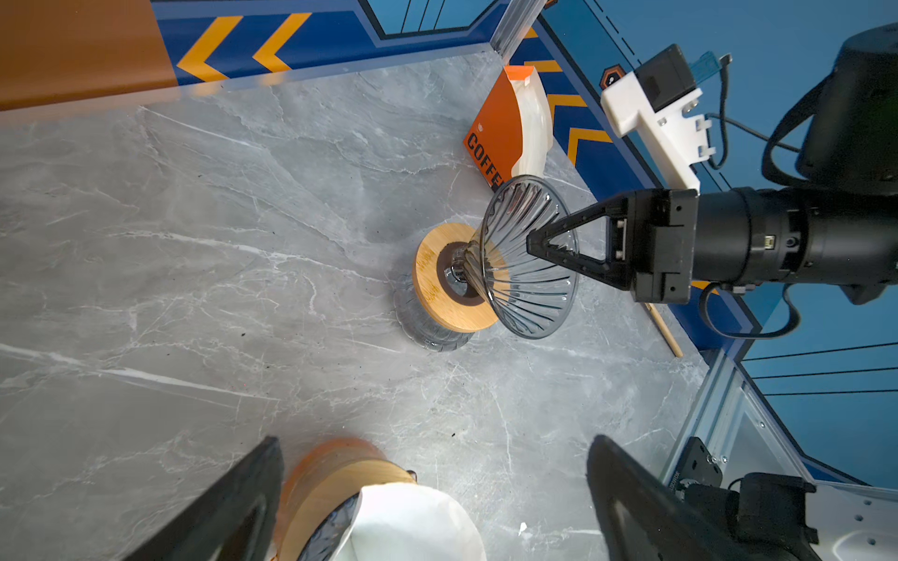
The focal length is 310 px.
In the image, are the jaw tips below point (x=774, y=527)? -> No.
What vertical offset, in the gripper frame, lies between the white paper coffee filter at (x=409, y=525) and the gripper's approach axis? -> Down: 0.126 m.
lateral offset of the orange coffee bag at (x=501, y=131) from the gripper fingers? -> Right: 0.093 m.
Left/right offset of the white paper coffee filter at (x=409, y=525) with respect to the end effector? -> Left: 0.016 m.
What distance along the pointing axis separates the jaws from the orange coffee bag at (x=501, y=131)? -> 0.409 m.
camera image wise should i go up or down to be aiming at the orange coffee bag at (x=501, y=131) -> Up.
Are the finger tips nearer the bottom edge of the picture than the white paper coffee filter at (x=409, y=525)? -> No.
